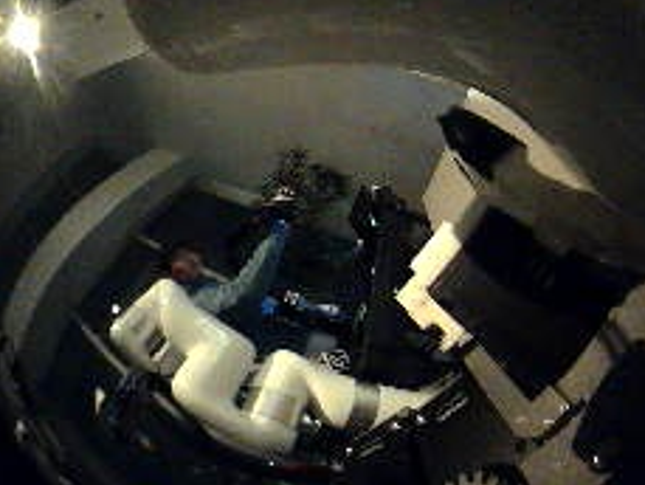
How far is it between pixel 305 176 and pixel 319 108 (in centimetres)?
74.3

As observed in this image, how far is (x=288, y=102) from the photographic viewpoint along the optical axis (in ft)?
5.681

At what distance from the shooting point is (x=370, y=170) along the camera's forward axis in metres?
1.969

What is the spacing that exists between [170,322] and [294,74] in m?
1.976

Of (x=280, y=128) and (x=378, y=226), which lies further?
(x=280, y=128)

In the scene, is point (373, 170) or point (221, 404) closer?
point (221, 404)

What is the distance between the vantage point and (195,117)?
2150 millimetres

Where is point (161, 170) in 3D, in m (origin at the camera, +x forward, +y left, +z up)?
(2.439, 2.206, 0.937)

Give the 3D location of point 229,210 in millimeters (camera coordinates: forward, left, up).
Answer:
(2718, 1235, 417)

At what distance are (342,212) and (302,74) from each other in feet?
4.946

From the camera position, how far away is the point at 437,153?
1.608m

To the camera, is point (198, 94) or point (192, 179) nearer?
point (198, 94)

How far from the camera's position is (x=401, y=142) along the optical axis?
1660mm

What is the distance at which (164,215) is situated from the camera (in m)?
2.541

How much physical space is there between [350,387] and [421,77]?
1859mm

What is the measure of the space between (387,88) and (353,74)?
0.292 metres

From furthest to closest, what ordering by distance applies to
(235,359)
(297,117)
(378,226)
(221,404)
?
(297,117)
(378,226)
(235,359)
(221,404)

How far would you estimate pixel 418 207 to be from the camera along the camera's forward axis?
81.73 inches

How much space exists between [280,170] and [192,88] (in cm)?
145.2

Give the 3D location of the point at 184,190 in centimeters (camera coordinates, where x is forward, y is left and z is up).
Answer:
(286.8, 208.2, 75.2)

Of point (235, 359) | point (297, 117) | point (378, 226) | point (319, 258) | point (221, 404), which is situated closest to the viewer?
point (221, 404)

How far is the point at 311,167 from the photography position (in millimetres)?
2156

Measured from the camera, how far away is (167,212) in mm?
2574
